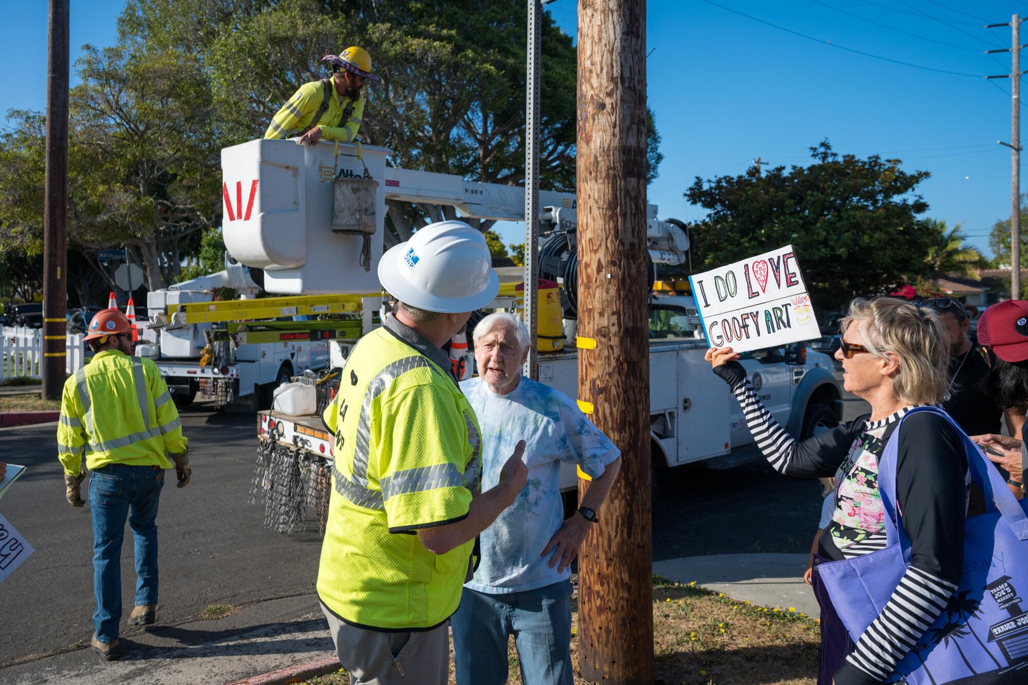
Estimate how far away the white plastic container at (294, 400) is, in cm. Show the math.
Edges: (273, 399), (316, 399)
Physical span ~ 35.0 cm
Apparent span = 316 - 273 = 43 px
Focal length ~ 800 px
Distance from the camera = focal length * physical span / apparent span = 800 * 35.0 / 43 = 651.2 cm
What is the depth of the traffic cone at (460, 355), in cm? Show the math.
Edges: (457, 334), (459, 381)
Physical span ~ 35.7 cm
Apparent span = sqrt((459 - 457)**2 + (381 - 334)**2) = 47 px
Distance from the camera = focal length * physical span / apparent span = 800 * 35.7 / 47 = 607.7 cm
